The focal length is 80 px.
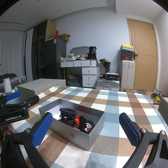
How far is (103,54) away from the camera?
1.990 metres

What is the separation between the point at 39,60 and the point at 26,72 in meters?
0.935

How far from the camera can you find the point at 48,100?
1.388 feet

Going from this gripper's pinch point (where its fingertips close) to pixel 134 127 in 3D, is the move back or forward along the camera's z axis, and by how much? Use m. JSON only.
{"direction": "back", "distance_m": 0.064}

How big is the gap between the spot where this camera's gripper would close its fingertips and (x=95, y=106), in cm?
23.6

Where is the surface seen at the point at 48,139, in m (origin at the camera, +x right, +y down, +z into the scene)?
(-0.100, 0.150, 0.164)

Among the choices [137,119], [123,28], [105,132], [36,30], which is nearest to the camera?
[105,132]

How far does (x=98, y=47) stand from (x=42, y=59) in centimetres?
168.7

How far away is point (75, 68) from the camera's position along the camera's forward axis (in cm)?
230.6

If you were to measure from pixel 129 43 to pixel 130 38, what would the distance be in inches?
6.48

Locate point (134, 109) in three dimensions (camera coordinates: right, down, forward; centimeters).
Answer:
(22.7, 11.3, 29.2)

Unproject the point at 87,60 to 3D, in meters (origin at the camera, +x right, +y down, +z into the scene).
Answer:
(0.079, -0.513, 1.701)

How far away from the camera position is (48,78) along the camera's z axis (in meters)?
2.208

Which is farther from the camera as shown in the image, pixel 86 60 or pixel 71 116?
pixel 86 60

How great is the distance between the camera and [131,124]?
0.224 ft

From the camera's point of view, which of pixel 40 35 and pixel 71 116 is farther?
pixel 40 35

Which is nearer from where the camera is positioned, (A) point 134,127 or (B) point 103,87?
(A) point 134,127

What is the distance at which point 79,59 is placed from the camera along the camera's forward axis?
1.866m

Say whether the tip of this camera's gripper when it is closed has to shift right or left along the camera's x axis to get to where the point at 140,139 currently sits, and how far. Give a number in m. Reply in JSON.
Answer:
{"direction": "right", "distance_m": 0.048}

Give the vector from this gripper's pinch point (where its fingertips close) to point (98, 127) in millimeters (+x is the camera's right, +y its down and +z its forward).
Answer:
(30, 56, 41)

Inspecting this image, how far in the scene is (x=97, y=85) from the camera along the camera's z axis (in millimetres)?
1518

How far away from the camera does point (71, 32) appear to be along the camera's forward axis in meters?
2.122

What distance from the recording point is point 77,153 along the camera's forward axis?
0.429ft

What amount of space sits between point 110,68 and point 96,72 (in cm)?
54.7

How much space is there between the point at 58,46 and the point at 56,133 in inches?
85.58

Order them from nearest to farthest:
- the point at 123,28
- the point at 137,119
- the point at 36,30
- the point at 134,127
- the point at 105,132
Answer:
the point at 134,127
the point at 105,132
the point at 137,119
the point at 123,28
the point at 36,30

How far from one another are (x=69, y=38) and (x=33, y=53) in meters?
1.384
